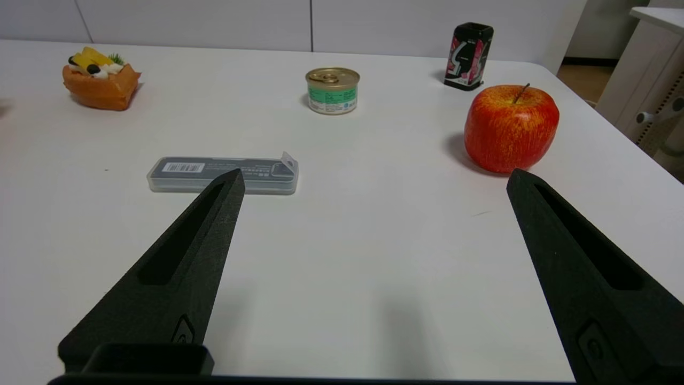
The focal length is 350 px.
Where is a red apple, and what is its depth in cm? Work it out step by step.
Position in the image: (511, 123)
Opposite edges: (499, 172), (521, 85)
Size in pixels = √((521 - 499)² + (172 - 85)²) = 90 px
Physical size ≈ 7.8 cm
Distance from the camera = focal length · physical size / size in pixels = 350 · 7.8 / 90 = 30.3 cm
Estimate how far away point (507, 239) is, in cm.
26.4
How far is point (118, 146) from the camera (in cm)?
35.8
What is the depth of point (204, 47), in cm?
62.5
